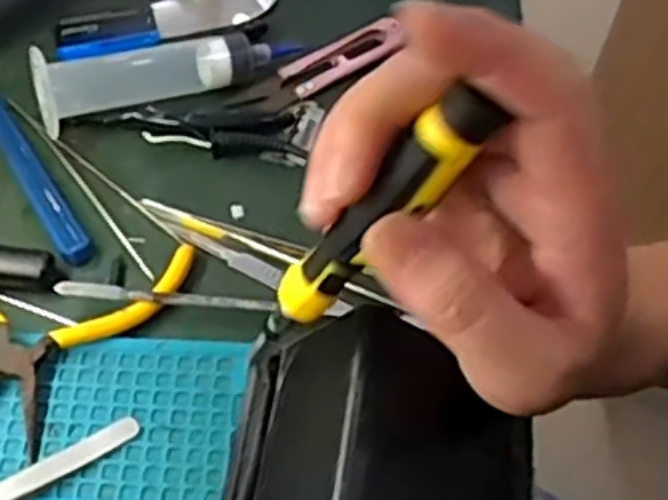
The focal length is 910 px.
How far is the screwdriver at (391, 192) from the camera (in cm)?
25.2
